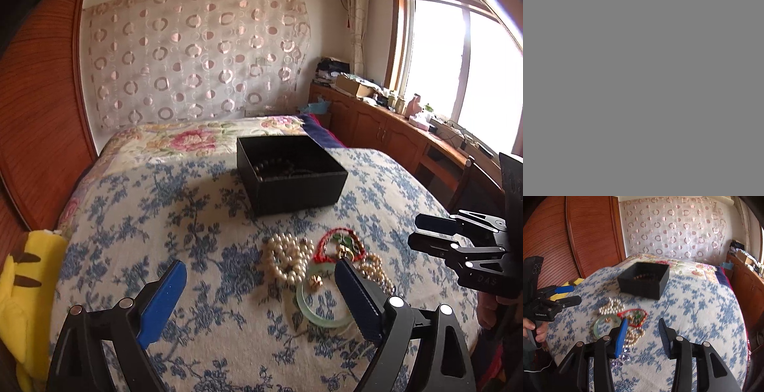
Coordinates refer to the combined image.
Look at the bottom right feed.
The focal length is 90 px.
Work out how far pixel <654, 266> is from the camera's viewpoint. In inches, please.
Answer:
12.6 in
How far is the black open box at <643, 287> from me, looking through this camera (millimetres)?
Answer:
242 mm
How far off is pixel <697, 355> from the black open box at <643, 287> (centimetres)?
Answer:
20.2 cm
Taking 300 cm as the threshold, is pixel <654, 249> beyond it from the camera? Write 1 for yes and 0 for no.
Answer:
0
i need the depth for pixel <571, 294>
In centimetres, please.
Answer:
33.0 cm
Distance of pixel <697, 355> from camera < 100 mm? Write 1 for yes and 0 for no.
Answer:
1
